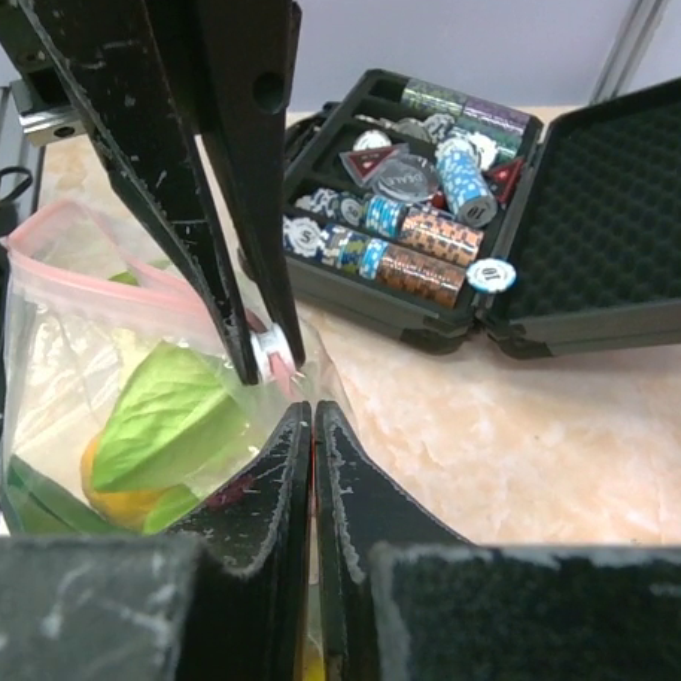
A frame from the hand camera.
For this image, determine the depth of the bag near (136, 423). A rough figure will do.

It's 0.19 m away.

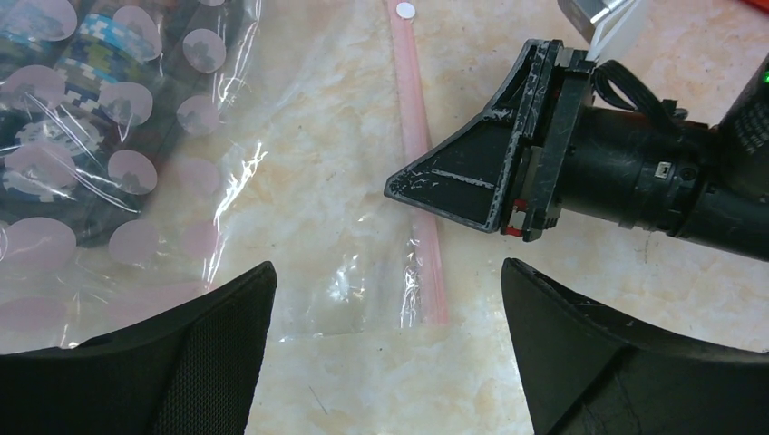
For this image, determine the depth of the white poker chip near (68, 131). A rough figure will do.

It's 0.21 m away.

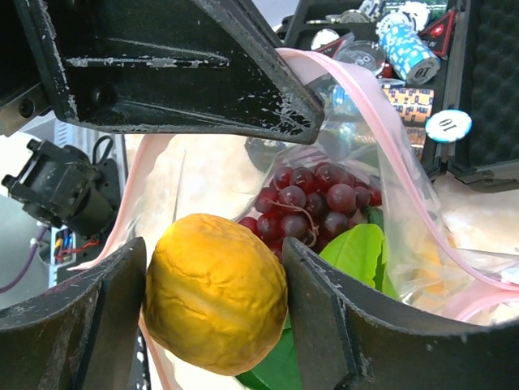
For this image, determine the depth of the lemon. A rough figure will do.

It's 0.11 m away.

